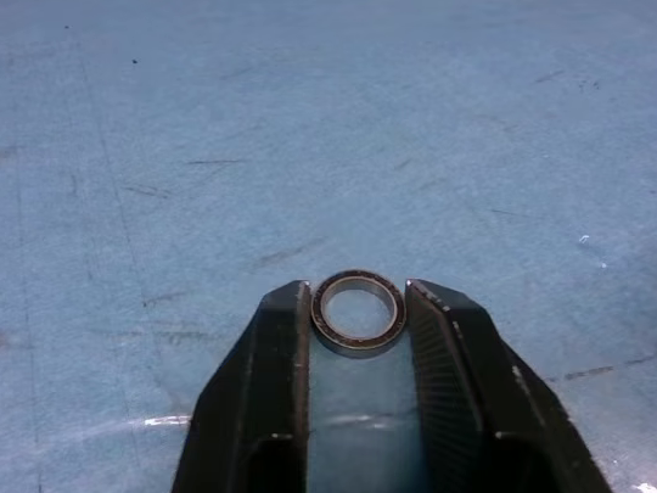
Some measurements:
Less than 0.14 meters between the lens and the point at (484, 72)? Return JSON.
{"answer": false}
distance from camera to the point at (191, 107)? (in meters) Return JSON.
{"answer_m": 0.159}
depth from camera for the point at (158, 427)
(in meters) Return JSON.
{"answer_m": 0.091}
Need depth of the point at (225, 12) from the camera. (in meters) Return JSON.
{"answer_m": 0.206}
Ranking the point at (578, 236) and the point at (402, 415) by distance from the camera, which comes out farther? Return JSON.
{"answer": "point at (578, 236)"}
